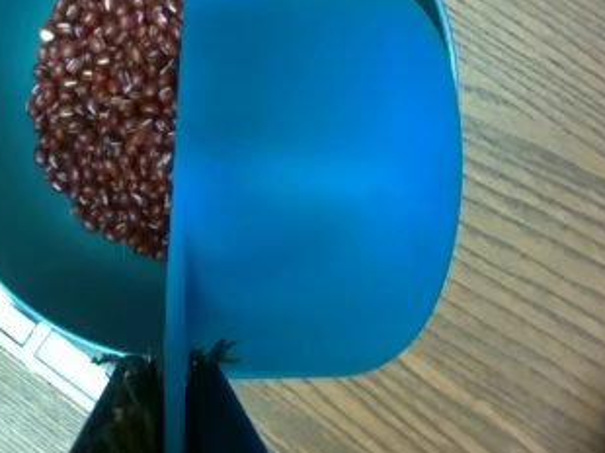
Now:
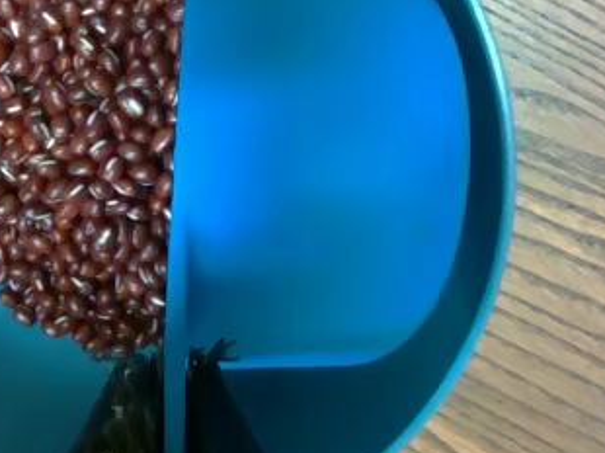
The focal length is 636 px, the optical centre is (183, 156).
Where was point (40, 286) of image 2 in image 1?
[105, 200]
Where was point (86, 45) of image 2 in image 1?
[162, 18]
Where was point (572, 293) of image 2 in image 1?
[501, 243]
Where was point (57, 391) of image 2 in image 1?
[116, 278]
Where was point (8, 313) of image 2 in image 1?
[78, 222]
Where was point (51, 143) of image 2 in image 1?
[128, 89]
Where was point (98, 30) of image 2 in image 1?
[170, 9]
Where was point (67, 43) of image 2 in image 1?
[145, 17]
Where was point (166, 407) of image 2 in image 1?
on the gripper
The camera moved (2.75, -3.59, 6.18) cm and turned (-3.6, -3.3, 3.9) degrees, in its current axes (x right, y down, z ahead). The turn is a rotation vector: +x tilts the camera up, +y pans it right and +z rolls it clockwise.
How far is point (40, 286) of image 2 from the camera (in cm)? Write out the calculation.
In image 1: (105, 200)
Lens distortion: small
With the camera's turn undone = (105, 200) rotated by (3.6, 3.3, -3.9) degrees = (144, 164)
Shift in y = 164 − 286 = -122 px
Pixels from centre = 164 − 156 = 8 px
Depth = (focal length × move down − pixels from centre × move ahead) ÷ shift = (636 × (-3.59) − 8 × 6.18) ÷ (-122) = (-2283.24 − 49.44) ÷ (-122) = -2332.68 ÷ (-122) = 19.1 cm
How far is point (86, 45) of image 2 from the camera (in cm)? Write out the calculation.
In image 1: (162, 18)
Lens distortion: small
With the camera's turn undone = (162, 18) rotated by (3.6, 3.3, -3.9) degrees = (188, -24)
Shift in x = 188 − 86 = 102 px
Pixels from centre = 188 − 183 = 5 px
Depth = (focal length × move right − pixels from centre × move ahead) ÷ shift = (636 × 2.75 − 5 × 6.18) ÷ 102 = (1749 − 30.9) ÷ 102 = 1718.1 ÷ 102 = 16.8 cm
